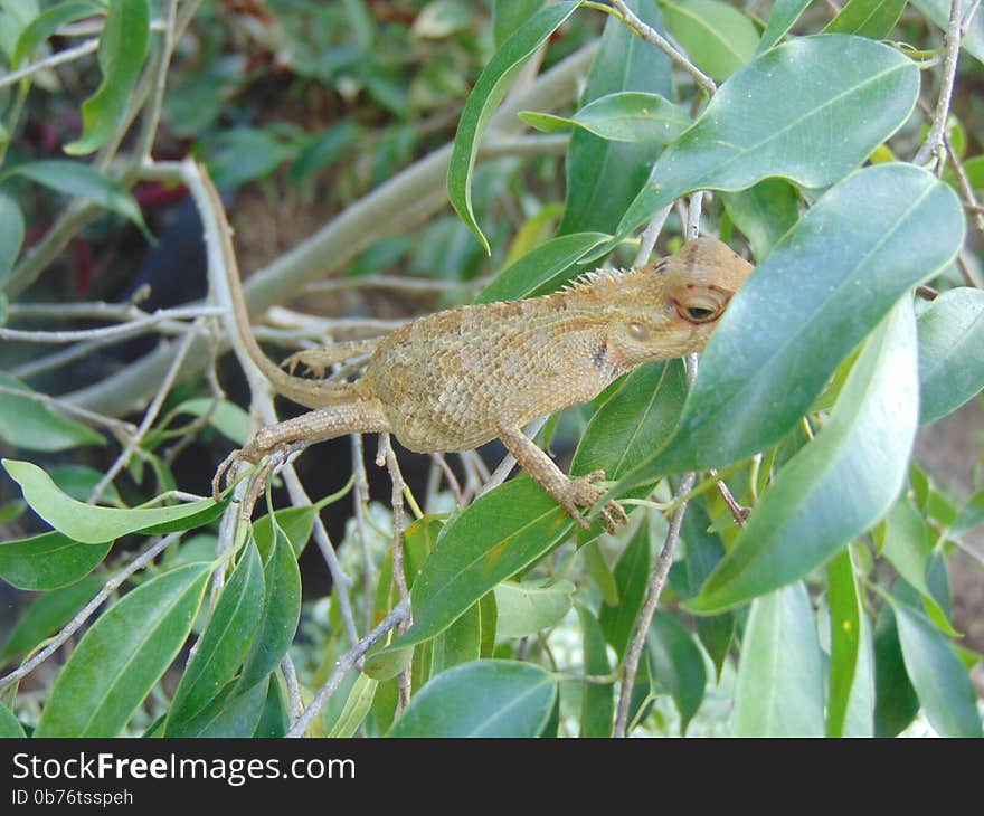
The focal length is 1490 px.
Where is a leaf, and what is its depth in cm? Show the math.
Position in the image: (811, 312)
Endpoints: (620, 490), (932, 178)
Apparent size = sqrt((932 - 620)^2 + (490 - 178)^2) = 441 px
Actual size ≈ 8.4 cm
Depth = focal length * actual size / apparent size = 1490 * 8.4 / 441 = 28.4 cm
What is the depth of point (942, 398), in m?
0.333
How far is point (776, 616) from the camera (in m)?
0.301
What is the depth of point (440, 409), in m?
0.396
